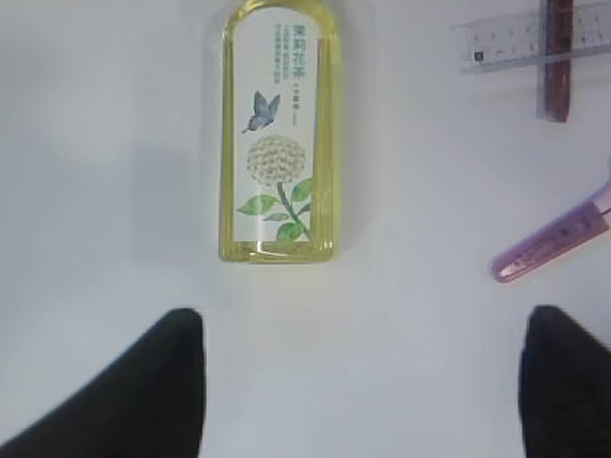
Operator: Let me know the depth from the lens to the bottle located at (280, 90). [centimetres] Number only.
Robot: 35.2
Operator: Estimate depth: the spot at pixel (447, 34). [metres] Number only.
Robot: 0.411
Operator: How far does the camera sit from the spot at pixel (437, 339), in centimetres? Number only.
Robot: 40.0
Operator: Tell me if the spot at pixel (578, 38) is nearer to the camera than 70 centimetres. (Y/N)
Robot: Y.
